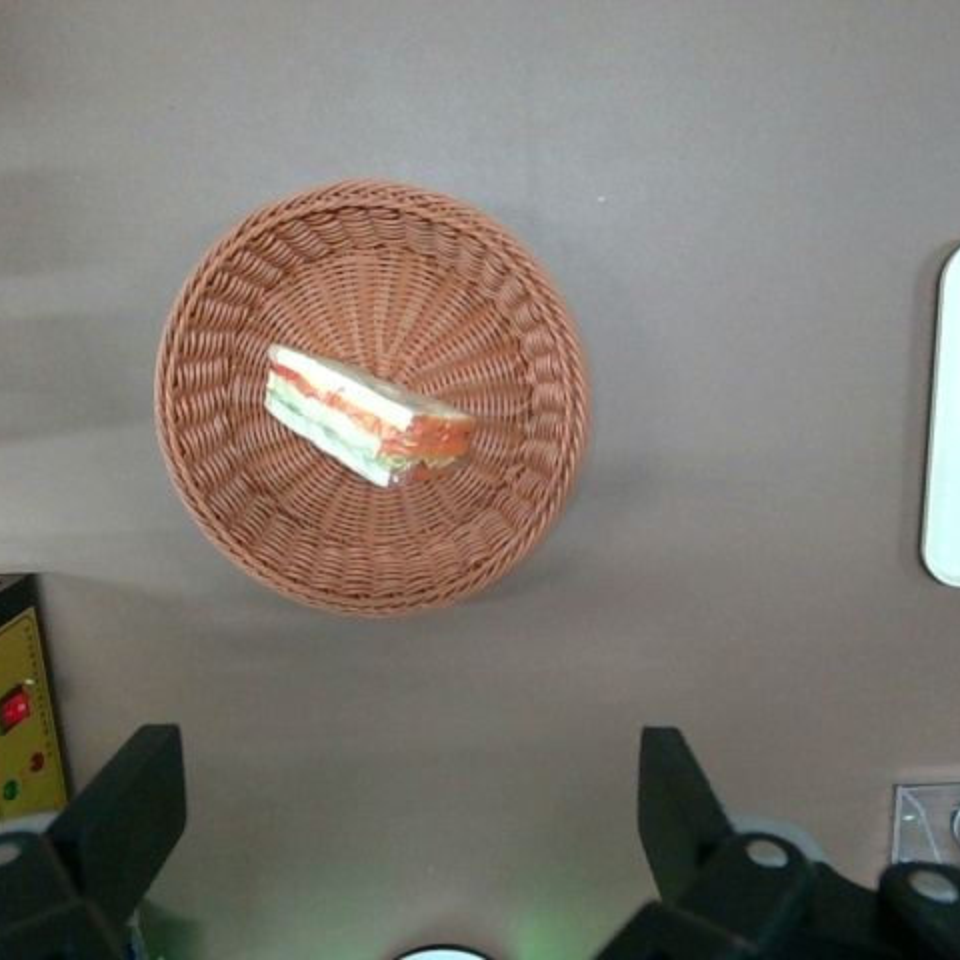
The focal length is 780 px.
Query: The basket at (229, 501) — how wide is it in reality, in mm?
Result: Approximately 291 millimetres.
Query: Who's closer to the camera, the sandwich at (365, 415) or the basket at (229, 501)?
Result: The closer one is the sandwich.
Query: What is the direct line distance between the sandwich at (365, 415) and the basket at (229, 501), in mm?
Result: 152 millimetres or so.
